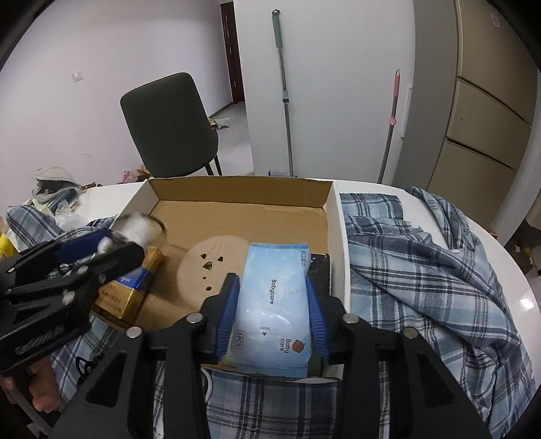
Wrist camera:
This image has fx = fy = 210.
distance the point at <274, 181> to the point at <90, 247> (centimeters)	19.3
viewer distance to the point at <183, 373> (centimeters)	4.8
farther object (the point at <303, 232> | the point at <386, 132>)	point at <386, 132>
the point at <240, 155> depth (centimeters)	200.3
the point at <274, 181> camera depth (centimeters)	22.1
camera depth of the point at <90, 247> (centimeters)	12.5
